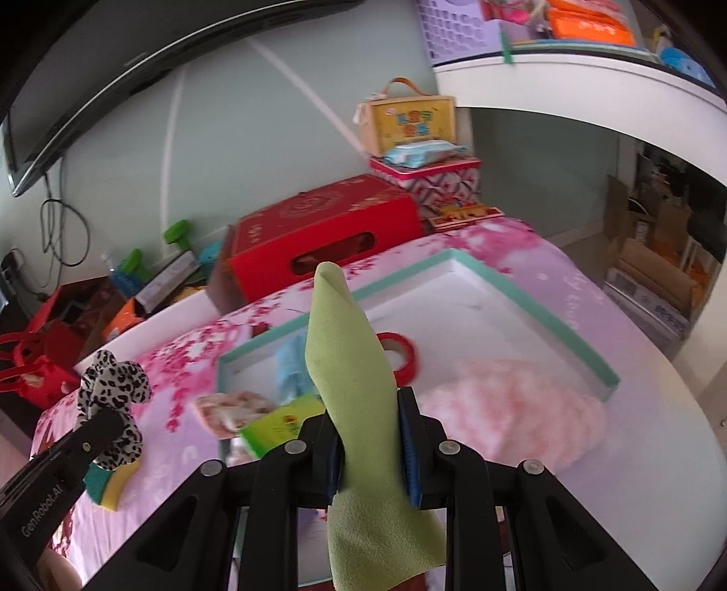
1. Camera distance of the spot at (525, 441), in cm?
11.5 centimetres
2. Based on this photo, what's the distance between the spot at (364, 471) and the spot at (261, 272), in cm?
41.9 centimetres
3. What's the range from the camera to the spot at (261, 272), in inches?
17.3 inches
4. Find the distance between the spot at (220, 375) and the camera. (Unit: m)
0.258 metres
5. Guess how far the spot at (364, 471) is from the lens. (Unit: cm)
8.1 centimetres
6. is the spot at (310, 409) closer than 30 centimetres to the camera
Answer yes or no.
yes
